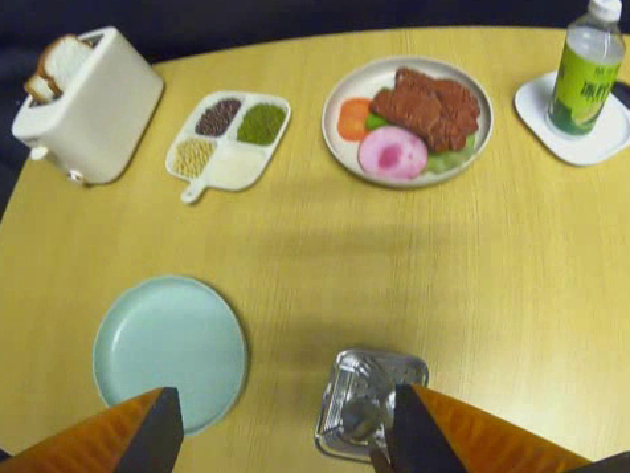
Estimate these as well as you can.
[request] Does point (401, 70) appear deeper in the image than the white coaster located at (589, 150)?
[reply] Yes.
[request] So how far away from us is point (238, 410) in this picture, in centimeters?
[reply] Approx. 41.0 centimeters.
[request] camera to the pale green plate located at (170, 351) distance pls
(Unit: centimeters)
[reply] Approx. 45.4 centimeters.
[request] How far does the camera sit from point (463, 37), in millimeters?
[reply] Approx. 547 millimeters.
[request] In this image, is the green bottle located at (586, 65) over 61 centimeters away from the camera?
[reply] No.
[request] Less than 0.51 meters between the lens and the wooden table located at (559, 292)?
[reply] Yes.
